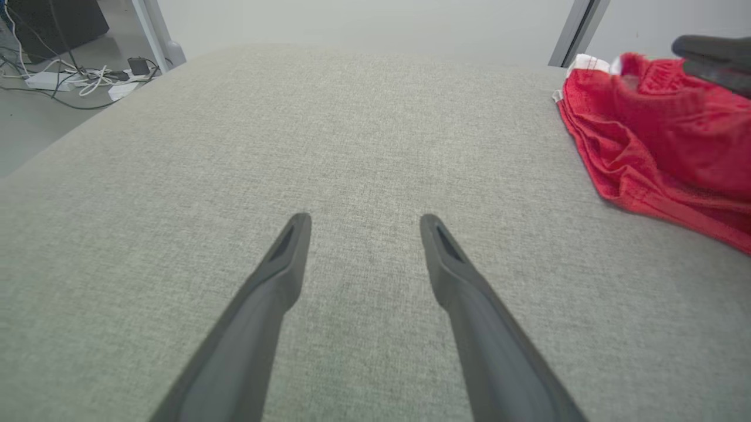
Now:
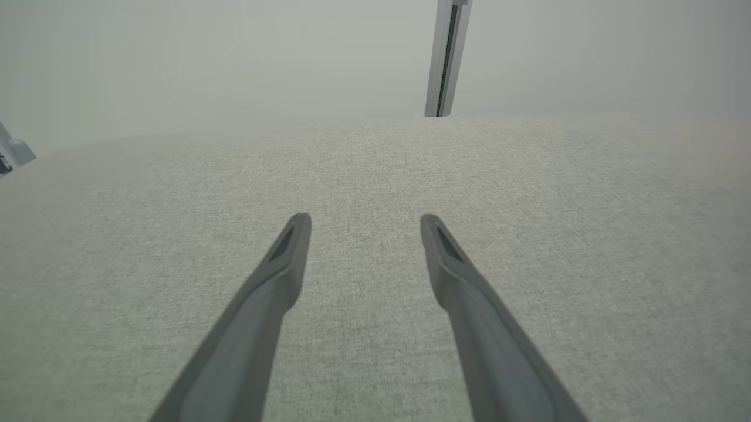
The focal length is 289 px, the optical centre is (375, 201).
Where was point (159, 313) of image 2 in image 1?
[379, 143]
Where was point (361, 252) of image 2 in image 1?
[528, 138]
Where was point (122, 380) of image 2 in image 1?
[365, 171]
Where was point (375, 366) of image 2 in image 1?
[549, 201]
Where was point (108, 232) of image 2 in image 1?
[320, 94]
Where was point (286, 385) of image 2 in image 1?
[484, 196]
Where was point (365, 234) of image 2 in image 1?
[529, 128]
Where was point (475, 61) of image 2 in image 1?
[613, 29]
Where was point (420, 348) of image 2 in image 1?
[583, 199]
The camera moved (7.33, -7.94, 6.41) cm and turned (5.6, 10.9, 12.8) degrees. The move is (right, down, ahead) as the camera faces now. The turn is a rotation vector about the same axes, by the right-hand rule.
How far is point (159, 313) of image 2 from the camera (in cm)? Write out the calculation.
In image 1: (379, 143)
Lens distortion: small
Without the rotation = (379, 143) rotated by (-5.6, -10.9, -12.8) degrees = (314, 178)
Shift in x = 314 − 159 = 155 px
Pixels from centre = 314 − 375 = -61 px
Depth = (focal length × move right − pixels from centre × move ahead) ÷ shift = (289 × 7.33 − (-61) × 6.41) ÷ 155 = (2118.37 − (-391.01)) ÷ 155 = 2509.38 ÷ 155 = 16.2 cm
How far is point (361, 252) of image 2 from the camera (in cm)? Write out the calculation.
In image 1: (528, 138)
Lens distortion: small
Without the rotation = (528, 138) rotated by (-5.6, -10.9, -12.8) degrees = (449, 147)
Shift in y = 147 − 252 = -105 px
Pixels from centre = 147 − 201 = -54 px
Depth = (focal length × move down − pixels from centre × move ahead) ÷ shift = (289 × (-7.94) − (-54) × 6.41) ÷ (-105) = (-2294.66 − (-346.14)) ÷ (-105) = -1948.52 ÷ (-105) = 18.6 cm
